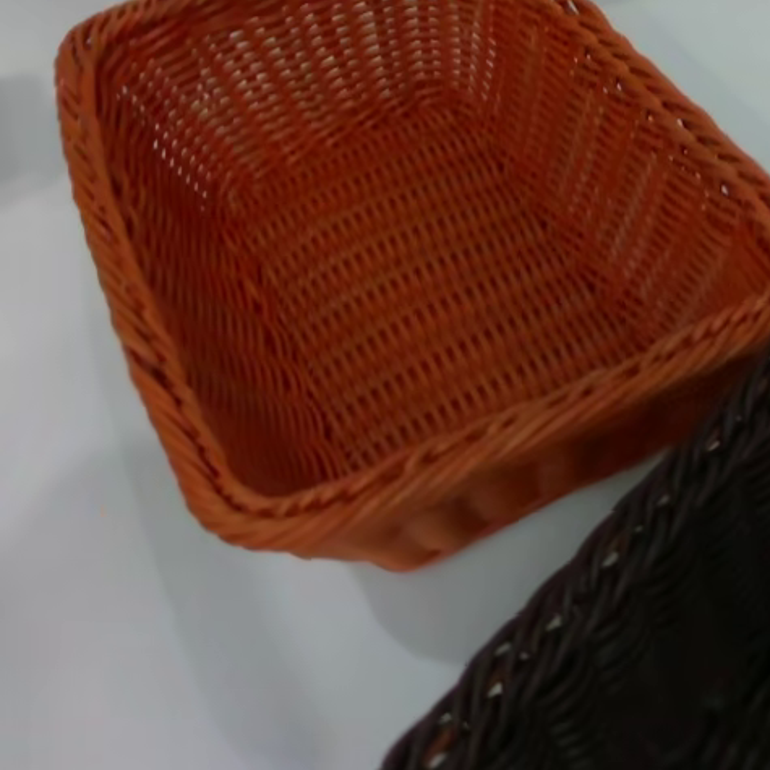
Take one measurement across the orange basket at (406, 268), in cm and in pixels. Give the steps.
True span: about 20.9 cm
Edges: (123, 349), (688, 101)
Apparent span = sqrt((688 - 123)^2 + (349 - 101)^2) = 617 px
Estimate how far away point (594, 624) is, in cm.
21.3
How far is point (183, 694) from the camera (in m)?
0.328
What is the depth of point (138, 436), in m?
0.397
